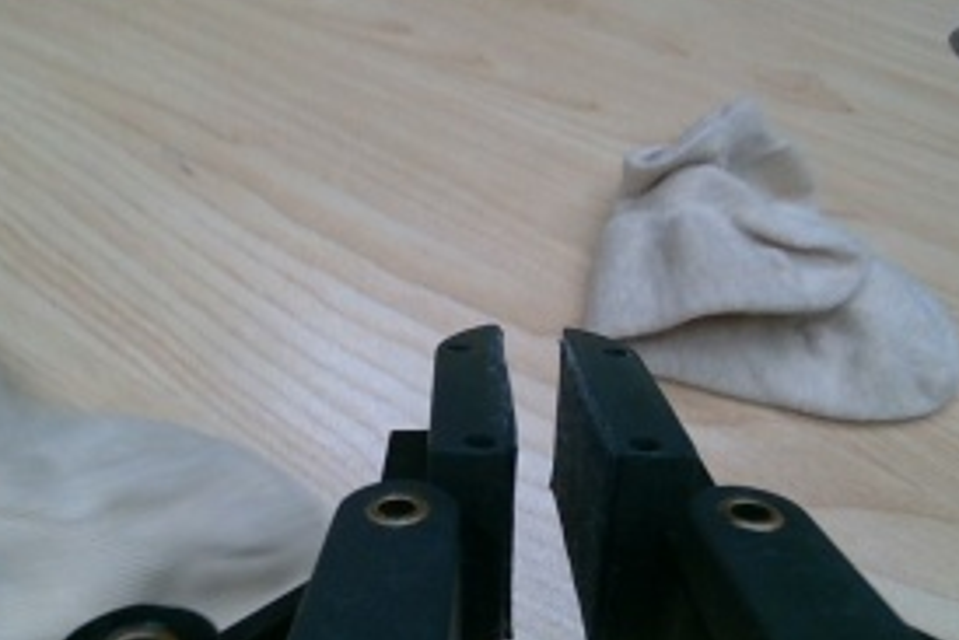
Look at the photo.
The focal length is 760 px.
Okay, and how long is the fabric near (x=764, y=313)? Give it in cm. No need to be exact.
approximately 10 cm
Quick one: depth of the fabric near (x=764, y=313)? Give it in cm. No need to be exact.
approximately 19 cm
